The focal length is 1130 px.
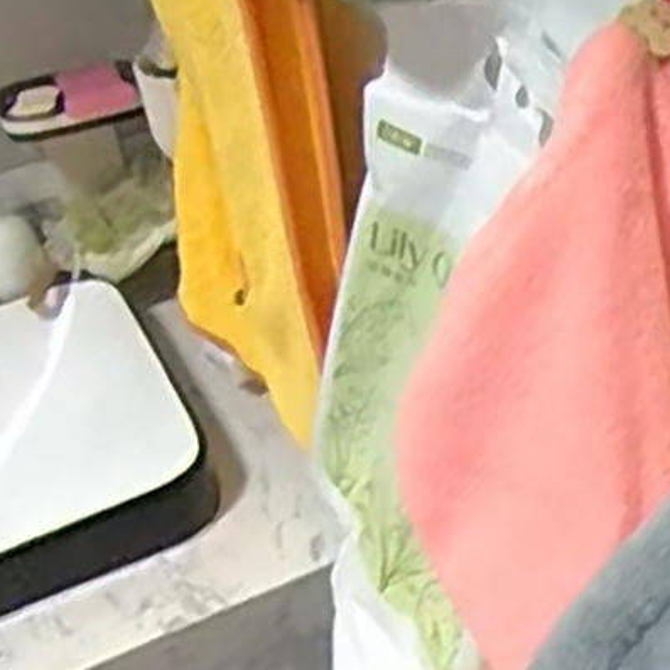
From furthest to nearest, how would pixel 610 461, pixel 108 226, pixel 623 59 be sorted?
pixel 108 226, pixel 610 461, pixel 623 59

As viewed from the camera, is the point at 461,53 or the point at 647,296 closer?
the point at 647,296

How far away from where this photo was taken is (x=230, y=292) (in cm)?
82.6

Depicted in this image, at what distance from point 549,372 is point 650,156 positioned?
0.077 metres

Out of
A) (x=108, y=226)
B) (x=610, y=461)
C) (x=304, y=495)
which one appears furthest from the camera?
(x=108, y=226)

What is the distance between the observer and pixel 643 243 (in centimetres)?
34.1

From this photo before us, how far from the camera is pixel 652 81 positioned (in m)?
0.330

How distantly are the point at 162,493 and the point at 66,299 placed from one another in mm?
250

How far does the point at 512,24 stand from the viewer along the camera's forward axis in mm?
433

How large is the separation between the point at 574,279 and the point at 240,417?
1.833 feet

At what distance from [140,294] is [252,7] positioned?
468 millimetres

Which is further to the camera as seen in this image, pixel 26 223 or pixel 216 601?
pixel 26 223

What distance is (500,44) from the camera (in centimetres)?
44.3

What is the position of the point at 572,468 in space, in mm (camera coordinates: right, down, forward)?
(81, 45, 378)

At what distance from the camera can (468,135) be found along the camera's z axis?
48.1 centimetres

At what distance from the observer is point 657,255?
343 mm

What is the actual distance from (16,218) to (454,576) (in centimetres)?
64.4

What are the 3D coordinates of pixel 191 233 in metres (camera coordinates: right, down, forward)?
(-0.103, -0.073, 0.835)

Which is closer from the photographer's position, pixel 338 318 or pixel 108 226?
pixel 338 318

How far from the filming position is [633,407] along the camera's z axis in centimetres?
35.8

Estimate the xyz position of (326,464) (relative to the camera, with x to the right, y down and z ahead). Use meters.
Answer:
(-0.004, 0.072, 0.626)

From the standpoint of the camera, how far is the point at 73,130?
0.918 m

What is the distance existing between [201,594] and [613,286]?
489 millimetres
